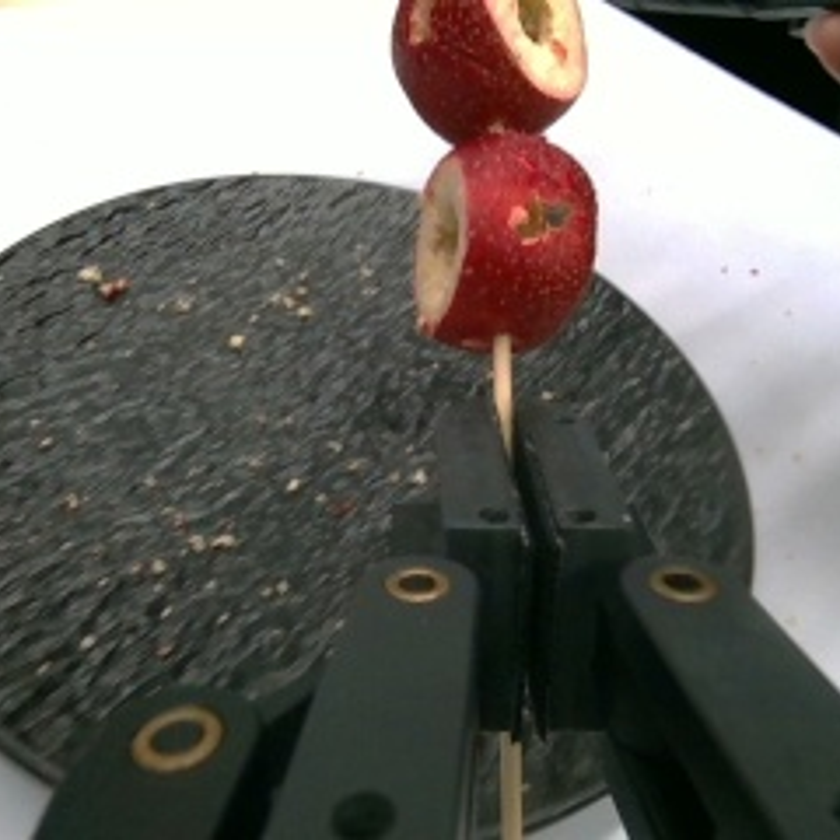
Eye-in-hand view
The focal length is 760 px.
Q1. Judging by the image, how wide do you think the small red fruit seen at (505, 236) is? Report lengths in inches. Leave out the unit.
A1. 0.9

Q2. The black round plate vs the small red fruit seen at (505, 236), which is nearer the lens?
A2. small red fruit

